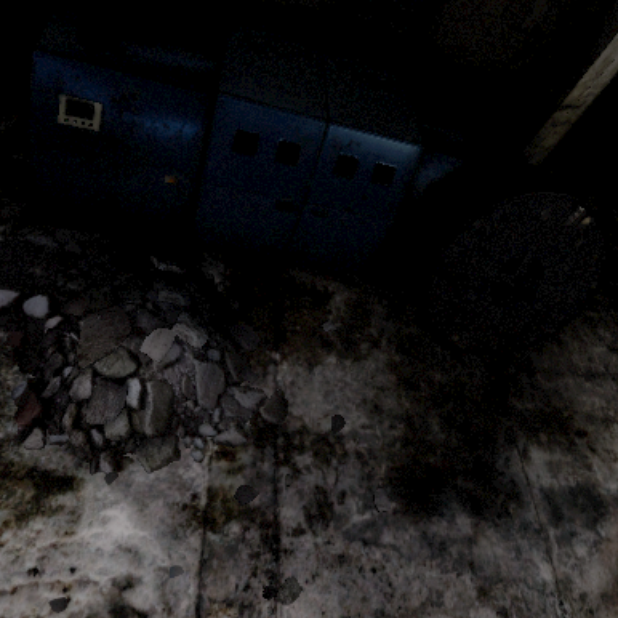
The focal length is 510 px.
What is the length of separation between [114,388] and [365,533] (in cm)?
250

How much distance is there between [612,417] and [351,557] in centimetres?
393

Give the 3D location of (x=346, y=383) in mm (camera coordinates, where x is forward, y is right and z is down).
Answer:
(5506, 426, 745)

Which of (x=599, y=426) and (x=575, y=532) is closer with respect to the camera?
(x=575, y=532)

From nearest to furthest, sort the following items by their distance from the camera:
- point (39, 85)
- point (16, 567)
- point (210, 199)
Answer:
point (16, 567) → point (39, 85) → point (210, 199)

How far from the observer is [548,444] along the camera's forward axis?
19.2 ft

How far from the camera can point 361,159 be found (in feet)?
16.6

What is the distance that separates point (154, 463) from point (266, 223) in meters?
2.51

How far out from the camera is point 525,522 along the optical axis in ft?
17.3

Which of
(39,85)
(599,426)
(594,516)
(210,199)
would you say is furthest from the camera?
(599,426)

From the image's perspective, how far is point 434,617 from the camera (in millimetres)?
4588

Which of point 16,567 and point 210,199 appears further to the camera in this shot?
point 210,199

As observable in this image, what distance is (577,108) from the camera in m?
7.36

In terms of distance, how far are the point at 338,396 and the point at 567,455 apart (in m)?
2.79

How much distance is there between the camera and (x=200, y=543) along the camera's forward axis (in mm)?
4388

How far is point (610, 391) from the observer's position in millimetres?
6587

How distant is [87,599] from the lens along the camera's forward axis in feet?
13.2

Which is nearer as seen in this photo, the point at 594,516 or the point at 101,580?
the point at 101,580

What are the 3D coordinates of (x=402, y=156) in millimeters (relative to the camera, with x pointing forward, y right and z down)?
(5108, 990, -1608)

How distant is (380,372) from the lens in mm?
5700

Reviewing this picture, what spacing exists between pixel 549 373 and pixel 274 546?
4.01 meters

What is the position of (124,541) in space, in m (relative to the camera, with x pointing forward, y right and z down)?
(4.25, -1.36, 1.71)

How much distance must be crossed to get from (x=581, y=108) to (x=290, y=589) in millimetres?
7536
